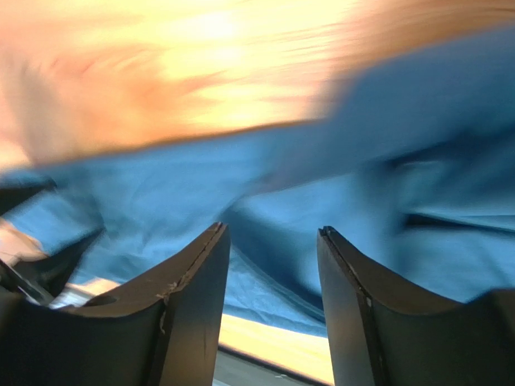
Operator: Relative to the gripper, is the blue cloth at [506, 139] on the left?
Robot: no
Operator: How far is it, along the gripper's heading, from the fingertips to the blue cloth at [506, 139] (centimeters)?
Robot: Close to 3.6 cm.
